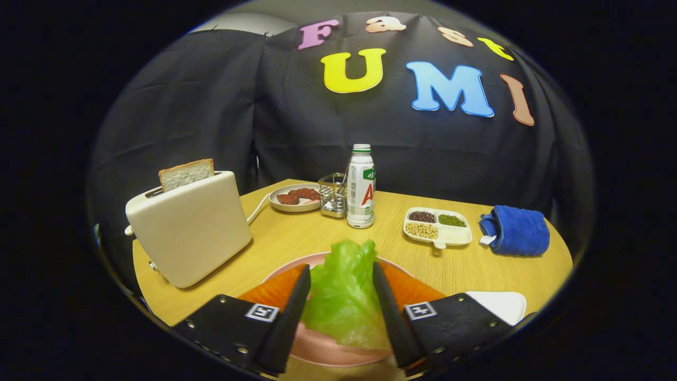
Give the depth of the spot at (331, 166) relative to the camera. A rough figure will do. In camera coordinates, the spot at (331, 166) has a depth of 28 in.
What's the camera depth reading for the wooden table at pixel (296, 238)? A rough figure will do. Looking through the camera, the wooden table at pixel (296, 238) is about 13 in away.
What is the distance between the camera and the white bottle at pixel (361, 187)? A rough figure will do. From the viewpoint of this photo, the white bottle at pixel (361, 187) is 13 in away.
